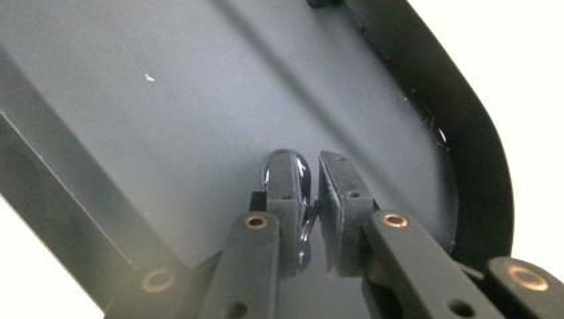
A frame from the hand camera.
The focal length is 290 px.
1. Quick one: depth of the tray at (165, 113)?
About 0.127 m.
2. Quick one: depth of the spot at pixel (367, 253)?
About 0.073 m.
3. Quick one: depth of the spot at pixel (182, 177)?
About 0.126 m.
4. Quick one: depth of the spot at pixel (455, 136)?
About 0.134 m.
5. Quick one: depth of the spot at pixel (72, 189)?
About 0.121 m.
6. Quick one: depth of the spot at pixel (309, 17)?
About 0.136 m.
